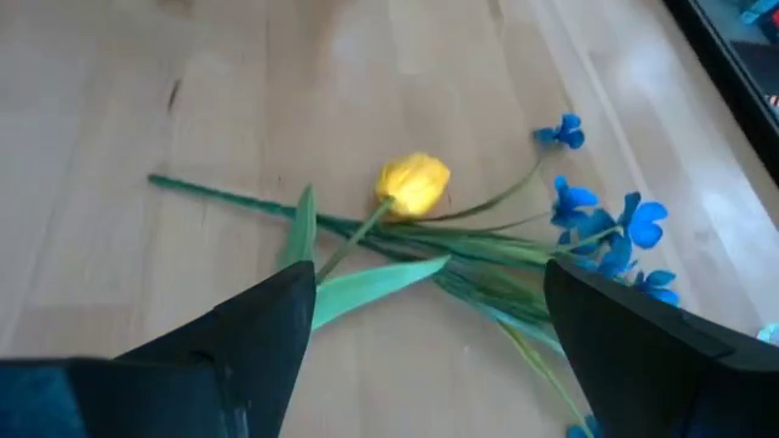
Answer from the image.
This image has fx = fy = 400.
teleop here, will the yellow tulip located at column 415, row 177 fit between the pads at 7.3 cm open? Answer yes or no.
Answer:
yes
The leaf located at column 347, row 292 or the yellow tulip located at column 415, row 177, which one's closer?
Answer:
leaf
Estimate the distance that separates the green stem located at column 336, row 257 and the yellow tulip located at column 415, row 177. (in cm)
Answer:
5.9
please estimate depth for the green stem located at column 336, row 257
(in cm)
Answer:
19.1
